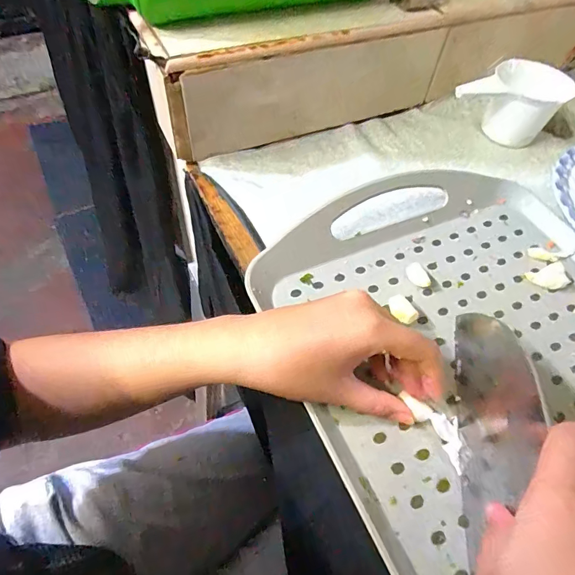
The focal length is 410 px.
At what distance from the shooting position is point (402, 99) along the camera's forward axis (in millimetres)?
475

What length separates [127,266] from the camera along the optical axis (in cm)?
132.8

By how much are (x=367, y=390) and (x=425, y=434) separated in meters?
0.056

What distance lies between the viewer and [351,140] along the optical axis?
45.5 cm

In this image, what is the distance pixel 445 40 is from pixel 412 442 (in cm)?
41.0

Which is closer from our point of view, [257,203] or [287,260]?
[287,260]

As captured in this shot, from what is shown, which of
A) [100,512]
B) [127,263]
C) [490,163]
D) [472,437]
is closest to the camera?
[472,437]

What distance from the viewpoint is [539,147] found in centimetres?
48.3

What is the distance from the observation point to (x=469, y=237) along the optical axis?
15.00 inches

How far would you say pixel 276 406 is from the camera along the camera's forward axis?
1.412 feet

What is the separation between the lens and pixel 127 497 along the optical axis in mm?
399

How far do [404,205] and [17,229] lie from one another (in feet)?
5.043

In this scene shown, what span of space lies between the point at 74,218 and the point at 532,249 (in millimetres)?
1247

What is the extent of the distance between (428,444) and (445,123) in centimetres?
38.6

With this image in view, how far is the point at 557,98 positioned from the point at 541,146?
2.96 inches

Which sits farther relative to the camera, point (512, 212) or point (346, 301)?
point (512, 212)

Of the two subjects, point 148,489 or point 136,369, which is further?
point 148,489

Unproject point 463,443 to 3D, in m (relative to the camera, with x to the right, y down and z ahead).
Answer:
(0.117, 0.103, 0.271)

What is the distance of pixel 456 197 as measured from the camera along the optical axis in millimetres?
392

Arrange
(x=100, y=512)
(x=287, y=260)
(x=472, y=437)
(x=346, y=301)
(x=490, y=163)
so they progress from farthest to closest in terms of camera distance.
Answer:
(x=490, y=163) → (x=100, y=512) → (x=287, y=260) → (x=472, y=437) → (x=346, y=301)

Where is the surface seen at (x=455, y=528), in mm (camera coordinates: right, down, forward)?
(101, 144, 245)

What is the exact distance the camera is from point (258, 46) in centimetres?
35.6

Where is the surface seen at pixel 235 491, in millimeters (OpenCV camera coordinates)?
(-53, 208, 416)
